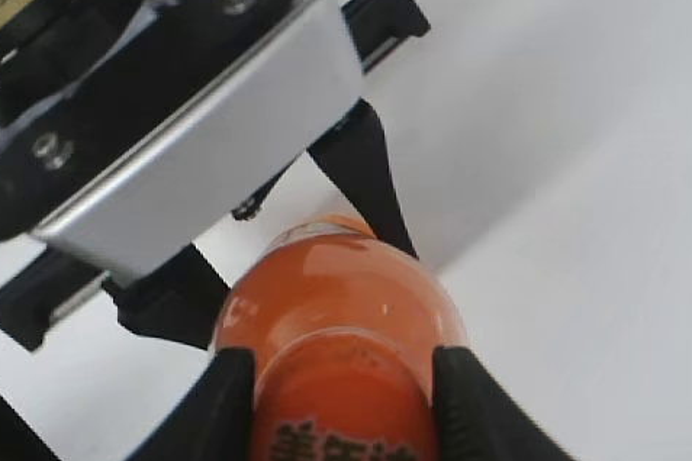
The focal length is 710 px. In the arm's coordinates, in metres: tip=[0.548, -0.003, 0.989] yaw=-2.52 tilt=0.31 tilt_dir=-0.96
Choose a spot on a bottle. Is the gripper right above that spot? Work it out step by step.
Bottle: pixel (341, 316)
Going straight down, the gripper lands at: (345, 403)
Gap right in the image: about 0.000 m
Gap up in the image: about 0.011 m
Image right, in the arm's axes = (cos(yaw), sin(yaw)) = (cos(-2.52), sin(-2.52)) = (-0.813, -0.582)
Image up, in the arm's axes = (-sin(yaw), cos(yaw)) = (0.582, -0.813)
Move = gap right * image right + gap up * image up = 0.000 * (-0.813, -0.582) + 0.011 * (0.582, -0.813) = (0.006, -0.009) m
Goal = tip + move = (0.548, -0.003) + (0.006, -0.009) = (0.554, -0.012) m
Length of the move = sqrt(0.006^2 + (-0.009)^2) = 0.011 m
Lined up (within 0.02 m)? 0.011 < 0.02, so yes
